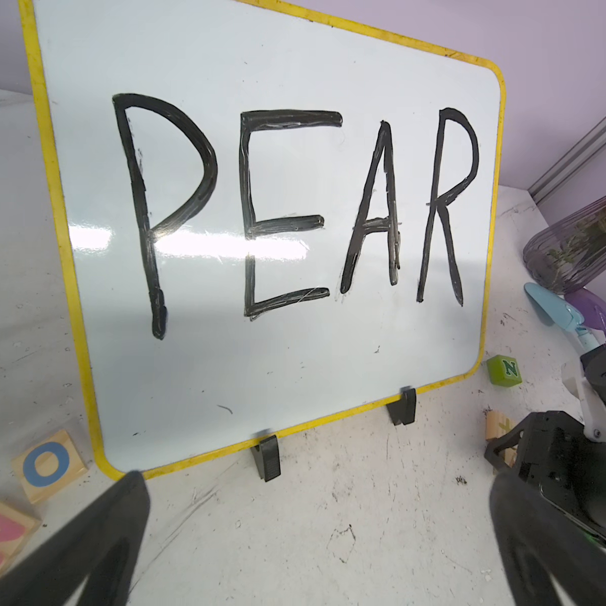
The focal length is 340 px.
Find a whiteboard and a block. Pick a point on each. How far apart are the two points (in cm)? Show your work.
Whiteboard: pixel (222, 108), depth ~ 20.9 cm
Block: pixel (47, 468), depth ~ 21.3 cm
Gap in the image plane ~ 23.7 cm
Depth gap = 21.3 - 20.9 = 0.4 cm
Total distance = sqrt(gap in the image plane**2 + depth gap**2) = sqrt(23.7**2 + 0.4**2) = 23.7 cm
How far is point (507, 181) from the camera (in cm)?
70.4
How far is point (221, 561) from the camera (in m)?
0.236
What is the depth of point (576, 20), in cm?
46.3
